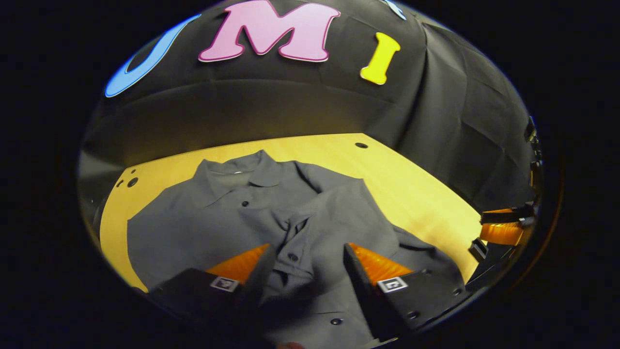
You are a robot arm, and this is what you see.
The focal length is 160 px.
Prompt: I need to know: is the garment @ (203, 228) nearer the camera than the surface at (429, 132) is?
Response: yes

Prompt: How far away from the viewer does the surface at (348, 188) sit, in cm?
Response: 33 cm

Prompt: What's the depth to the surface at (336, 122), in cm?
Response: 57 cm

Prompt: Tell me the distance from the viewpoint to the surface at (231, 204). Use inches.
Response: 10 in

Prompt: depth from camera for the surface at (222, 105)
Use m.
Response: 0.34 m

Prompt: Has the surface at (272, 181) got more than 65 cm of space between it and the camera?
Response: no

